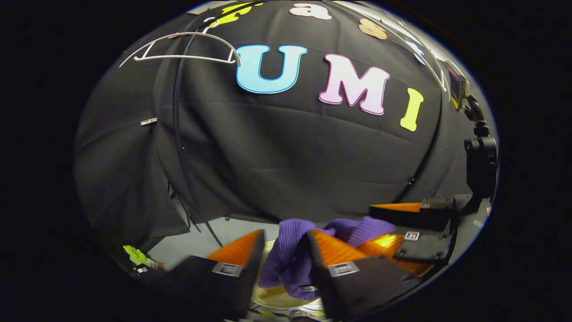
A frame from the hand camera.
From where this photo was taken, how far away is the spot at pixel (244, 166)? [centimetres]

about 69.7 centimetres

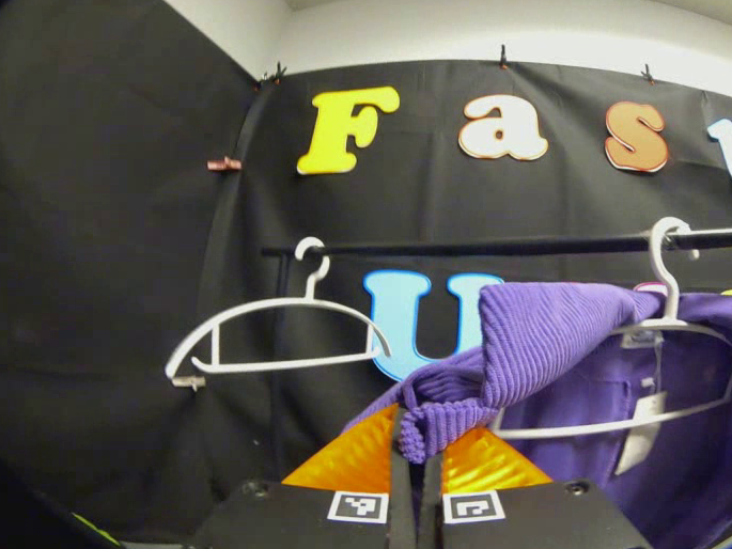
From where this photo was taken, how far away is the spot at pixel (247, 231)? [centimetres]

about 95.1 centimetres

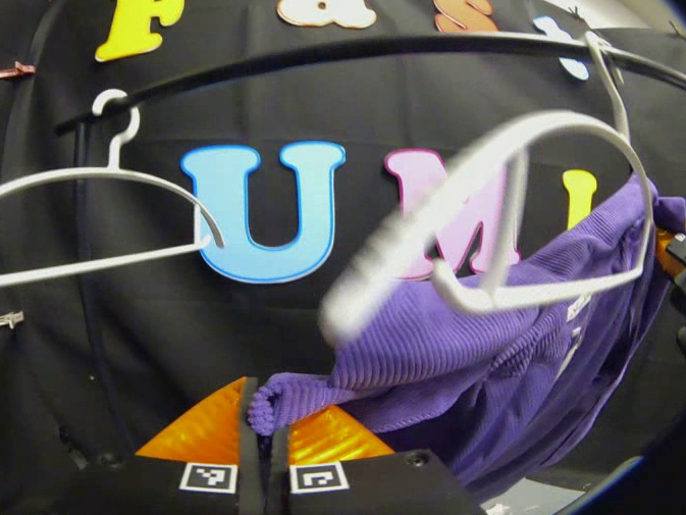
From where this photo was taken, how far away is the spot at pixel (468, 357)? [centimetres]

about 13.3 centimetres

